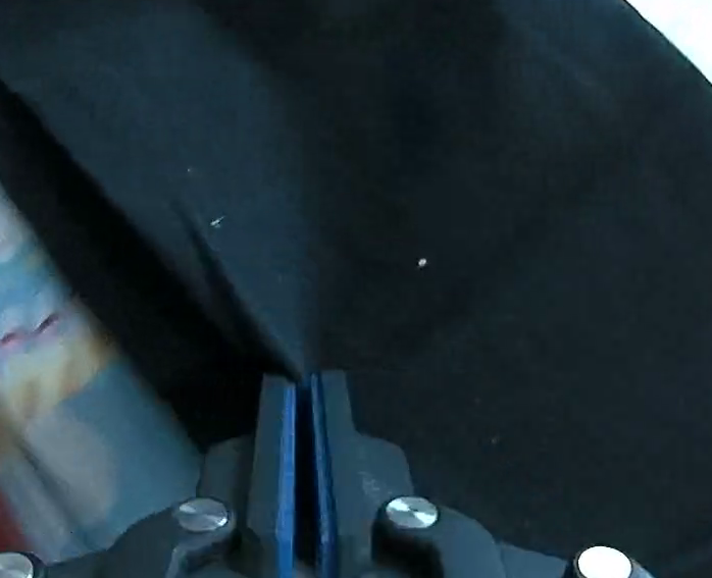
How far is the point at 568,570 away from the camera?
0.233 feet

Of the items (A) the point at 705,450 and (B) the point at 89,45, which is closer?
(A) the point at 705,450

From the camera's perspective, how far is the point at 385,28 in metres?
0.19

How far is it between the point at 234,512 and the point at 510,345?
8.8 cm

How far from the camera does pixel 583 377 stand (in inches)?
5.79

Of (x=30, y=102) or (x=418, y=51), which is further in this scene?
(x=418, y=51)

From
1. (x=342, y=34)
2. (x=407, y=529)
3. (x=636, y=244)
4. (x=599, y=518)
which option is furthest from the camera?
(x=342, y=34)

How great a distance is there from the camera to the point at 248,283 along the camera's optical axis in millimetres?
141

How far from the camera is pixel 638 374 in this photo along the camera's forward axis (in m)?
0.15

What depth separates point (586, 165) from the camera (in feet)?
0.55

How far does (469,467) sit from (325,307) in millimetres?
50

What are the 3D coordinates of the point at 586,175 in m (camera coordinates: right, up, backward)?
(0.066, 0.031, -0.168)

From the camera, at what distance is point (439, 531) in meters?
0.08

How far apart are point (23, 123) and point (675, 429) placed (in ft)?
0.63

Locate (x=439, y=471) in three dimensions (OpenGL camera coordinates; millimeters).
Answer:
(19, -40, -134)

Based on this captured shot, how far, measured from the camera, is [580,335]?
15.1 cm

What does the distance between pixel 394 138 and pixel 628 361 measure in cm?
8.7

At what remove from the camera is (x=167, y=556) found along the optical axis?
69 millimetres

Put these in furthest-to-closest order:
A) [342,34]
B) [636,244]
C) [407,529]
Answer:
[342,34] → [636,244] → [407,529]

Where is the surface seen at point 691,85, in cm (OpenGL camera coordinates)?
(11.3, 6.4, -17.9)

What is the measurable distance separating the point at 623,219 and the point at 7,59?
184 mm

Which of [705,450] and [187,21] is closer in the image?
[705,450]
